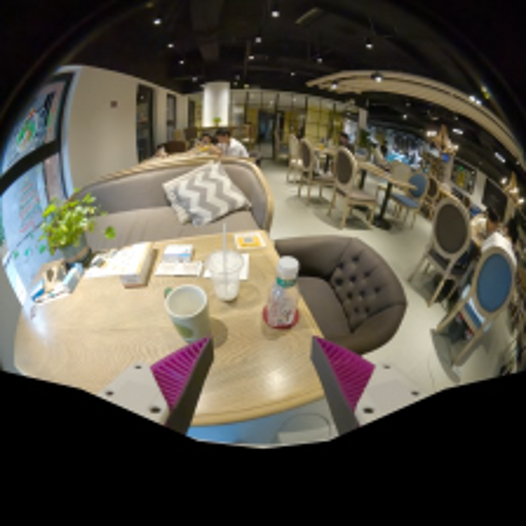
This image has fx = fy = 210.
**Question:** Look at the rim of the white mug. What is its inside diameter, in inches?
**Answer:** 3.1 in

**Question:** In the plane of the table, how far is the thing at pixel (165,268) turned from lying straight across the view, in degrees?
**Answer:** 2°

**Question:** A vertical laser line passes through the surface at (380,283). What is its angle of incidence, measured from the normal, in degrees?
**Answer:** 61°

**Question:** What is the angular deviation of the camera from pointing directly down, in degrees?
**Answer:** 51°

